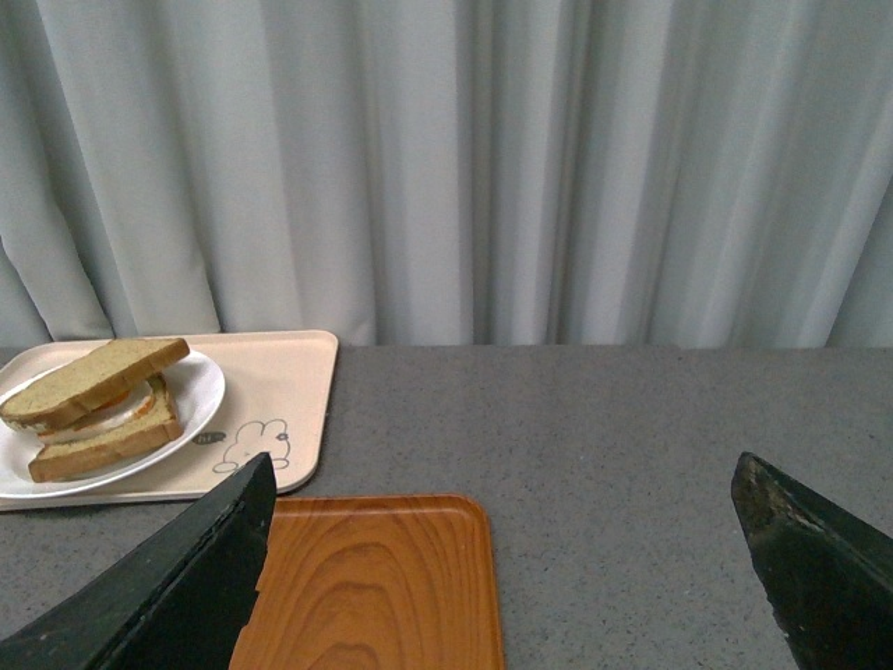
Robot, how far are your fingertips from the orange tray at (x=373, y=582) in cm?
33.8
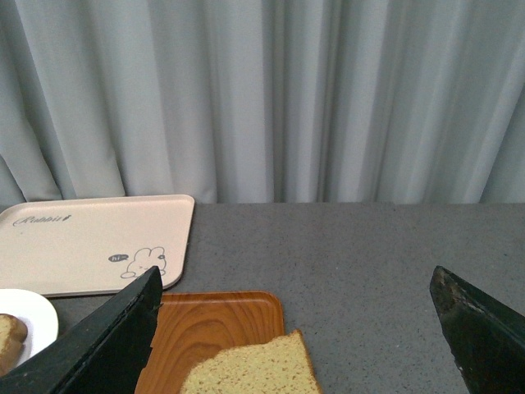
Robot, how far are your fingertips from the orange tray at (x=199, y=324) in cm?
36.3
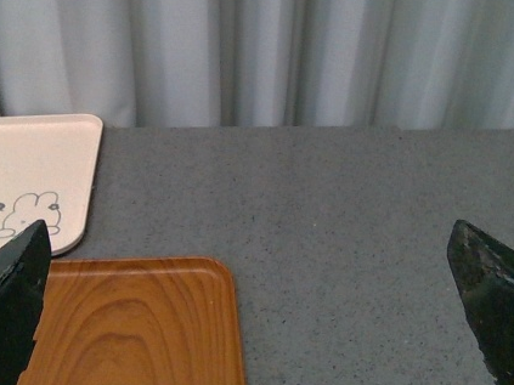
Robot, how far are your fingertips from the orange tray at (x=135, y=333) in cm?
33.7
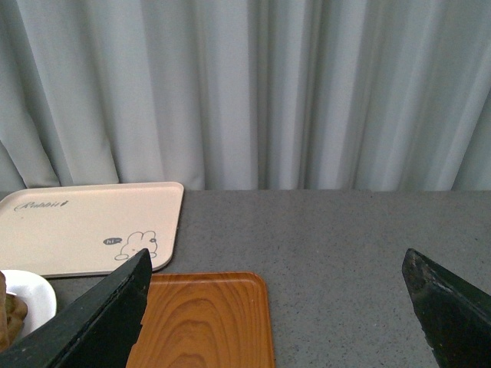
Robot, how far are your fingertips from the orange tray at (x=205, y=320) in cm?
33.9
